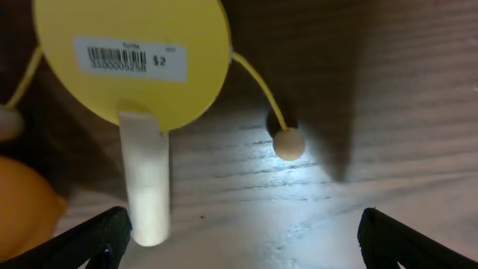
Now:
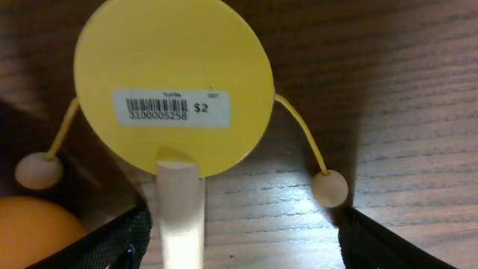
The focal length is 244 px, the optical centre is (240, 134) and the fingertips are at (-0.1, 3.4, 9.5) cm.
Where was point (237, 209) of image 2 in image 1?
[203, 168]
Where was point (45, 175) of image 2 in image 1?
[5, 126]
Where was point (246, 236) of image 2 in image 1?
[214, 196]
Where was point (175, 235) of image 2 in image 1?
[140, 196]
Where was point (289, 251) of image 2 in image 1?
[256, 210]
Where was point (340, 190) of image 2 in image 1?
[298, 145]
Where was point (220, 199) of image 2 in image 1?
[187, 158]
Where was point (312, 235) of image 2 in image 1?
[277, 193]
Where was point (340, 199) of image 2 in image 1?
[298, 153]
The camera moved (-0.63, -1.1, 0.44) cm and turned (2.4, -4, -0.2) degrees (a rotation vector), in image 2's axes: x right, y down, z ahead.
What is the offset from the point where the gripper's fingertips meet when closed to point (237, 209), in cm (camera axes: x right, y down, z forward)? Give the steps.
Match in image 1: (203, 168)
Lens distortion: small
With the camera's turn undone = (203, 168) rotated by (-2.4, 4, 0.2) degrees = (220, 178)
Disparity in y = 178 - 209 = -31 px
Pixels from centre = 178 - 134 = 44 px
Depth = (focal length · move down - pixels from centre · move ahead) / disparity = (244 · (-1.1) - 44 · 0.44) / (-31) = (-268.4 - 19.36) / (-31) = -287.76 / (-31) = 9.3 cm
Right of the camera = (x - centre x) · depth / focal length = (237 - 240) · 9.3 / 244 = -0.1 cm
Down from the camera = (y - centre y) · depth / focal length = (209 - 134) · 9.3 / 244 = 2.9 cm
Offset = (right, down, depth) - fingertips = (-0.1, 2.9, 9.3) - (-0.1, 3.4, 9.5) = (0.0, -0.5, -0.2) cm
Would closing now pinch that exact spot? yes
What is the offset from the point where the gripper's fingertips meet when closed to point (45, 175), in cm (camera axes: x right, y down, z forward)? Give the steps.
Match in image 1: (5, 126)
Lens distortion: small
With the camera's turn undone = (5, 126) rotated by (-2.4, 4, 0.2) degrees = (36, 136)
Disparity in y = 136 - 175 = -39 px
Pixels from centre = 136 - 134 = 2 px
Depth = (focal length · move down - pixels from centre · move ahead) / disparity = (244 · (-1.1) - 2 · 0.44) / (-39) = (-268.4 - 0.88) / (-39) = -269.28 / (-39) = 6.9 cm
Right of the camera = (x - centre x) · depth / focal length = (45 - 240) · 6.9 / 244 = -5.5 cm
Down from the camera = (y - centre y) · depth / focal length = (175 - 134) · 6.9 / 244 = 1.2 cm
Offset = (right, down, depth) - fingertips = (-5.5, 1.2, 6.9) - (-0.1, 3.4, 9.5) = (-5.4, -2.2, -2.6) cm
Would closing now pinch that exact spot? no
